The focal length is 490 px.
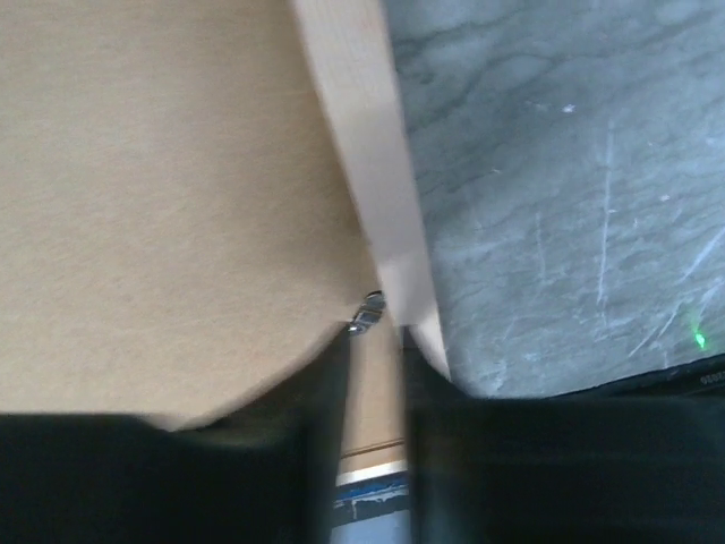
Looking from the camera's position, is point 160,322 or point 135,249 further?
point 160,322

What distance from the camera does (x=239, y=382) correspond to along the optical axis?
0.184 m

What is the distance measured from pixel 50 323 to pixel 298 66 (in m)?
0.106

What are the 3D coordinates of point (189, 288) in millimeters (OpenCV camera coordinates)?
(-49, 5, 144)

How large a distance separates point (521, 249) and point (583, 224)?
0.022 m

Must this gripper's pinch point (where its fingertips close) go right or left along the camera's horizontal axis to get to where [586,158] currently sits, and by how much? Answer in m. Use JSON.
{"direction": "right", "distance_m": 0.061}

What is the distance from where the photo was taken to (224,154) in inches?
4.51

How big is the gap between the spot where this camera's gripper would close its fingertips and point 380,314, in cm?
1.6

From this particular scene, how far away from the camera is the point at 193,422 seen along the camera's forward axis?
0.200 metres

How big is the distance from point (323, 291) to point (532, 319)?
93mm

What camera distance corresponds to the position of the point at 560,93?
122 mm

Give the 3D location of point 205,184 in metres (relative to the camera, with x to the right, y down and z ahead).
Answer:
(-0.037, -0.021, 0.120)

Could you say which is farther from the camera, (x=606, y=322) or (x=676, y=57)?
(x=606, y=322)

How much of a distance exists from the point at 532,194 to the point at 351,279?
0.061 metres

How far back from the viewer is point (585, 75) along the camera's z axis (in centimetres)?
11.9

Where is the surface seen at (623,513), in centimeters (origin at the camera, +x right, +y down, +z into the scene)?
(1.6, 1.4, 2.8)

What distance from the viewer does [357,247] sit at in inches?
5.60

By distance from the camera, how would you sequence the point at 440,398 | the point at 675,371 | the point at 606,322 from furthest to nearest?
the point at 675,371
the point at 606,322
the point at 440,398

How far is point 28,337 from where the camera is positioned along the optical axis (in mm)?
150

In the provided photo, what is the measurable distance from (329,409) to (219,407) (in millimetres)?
127

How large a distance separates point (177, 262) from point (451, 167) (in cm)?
7.9

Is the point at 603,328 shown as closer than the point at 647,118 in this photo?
No

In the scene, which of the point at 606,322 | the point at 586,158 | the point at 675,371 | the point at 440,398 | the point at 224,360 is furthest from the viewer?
the point at 675,371

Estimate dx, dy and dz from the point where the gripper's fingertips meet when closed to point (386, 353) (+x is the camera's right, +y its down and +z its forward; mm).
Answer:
(5, 12, 36)

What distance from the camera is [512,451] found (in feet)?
0.102

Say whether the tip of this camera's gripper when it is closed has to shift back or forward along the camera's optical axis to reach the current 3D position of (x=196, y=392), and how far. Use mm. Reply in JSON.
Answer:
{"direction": "forward", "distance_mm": 36}

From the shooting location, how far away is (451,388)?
0.293ft
